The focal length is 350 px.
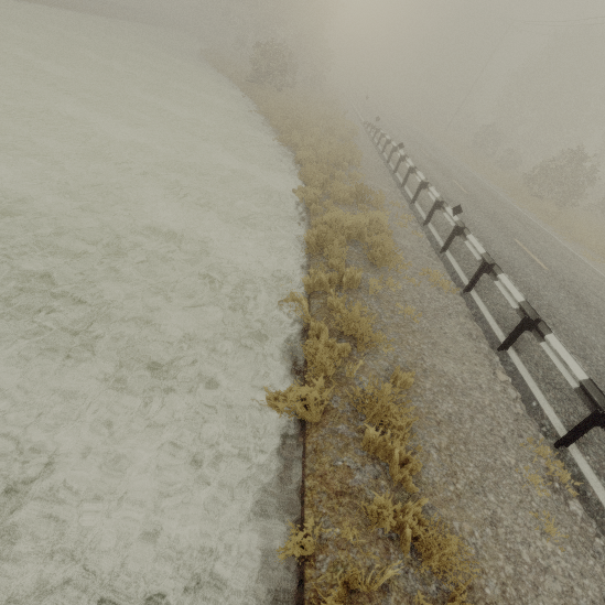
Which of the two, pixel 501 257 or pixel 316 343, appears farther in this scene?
pixel 501 257

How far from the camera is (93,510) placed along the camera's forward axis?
11.0 feet

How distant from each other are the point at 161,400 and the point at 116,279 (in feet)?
8.93

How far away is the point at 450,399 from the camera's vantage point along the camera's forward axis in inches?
205

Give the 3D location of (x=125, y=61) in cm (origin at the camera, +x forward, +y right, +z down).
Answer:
(2232, -1093, -1489)

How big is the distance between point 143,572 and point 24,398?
94.3 inches

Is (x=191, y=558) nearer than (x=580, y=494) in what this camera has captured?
Yes

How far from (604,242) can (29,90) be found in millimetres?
25930

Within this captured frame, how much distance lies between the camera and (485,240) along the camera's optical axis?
11.5 metres

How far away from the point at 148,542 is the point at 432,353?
15.7 ft

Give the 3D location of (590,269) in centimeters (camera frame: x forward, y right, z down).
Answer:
(1270, 1056, -121)

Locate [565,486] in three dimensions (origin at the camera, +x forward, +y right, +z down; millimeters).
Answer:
(4385, 3370, 2354)

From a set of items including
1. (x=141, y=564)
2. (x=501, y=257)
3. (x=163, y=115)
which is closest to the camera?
(x=141, y=564)

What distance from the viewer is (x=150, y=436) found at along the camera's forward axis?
406 centimetres

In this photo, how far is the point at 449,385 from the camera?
17.9 ft

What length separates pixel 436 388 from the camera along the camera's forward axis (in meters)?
5.32

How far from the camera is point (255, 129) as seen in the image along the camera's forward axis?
1720cm

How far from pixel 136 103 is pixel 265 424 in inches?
645

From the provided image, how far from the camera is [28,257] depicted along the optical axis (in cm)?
599

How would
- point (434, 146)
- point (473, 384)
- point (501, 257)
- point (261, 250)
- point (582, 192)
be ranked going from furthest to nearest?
point (434, 146) > point (582, 192) > point (501, 257) > point (261, 250) > point (473, 384)

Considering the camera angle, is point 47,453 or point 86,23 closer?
point 47,453

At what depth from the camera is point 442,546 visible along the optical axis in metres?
3.12
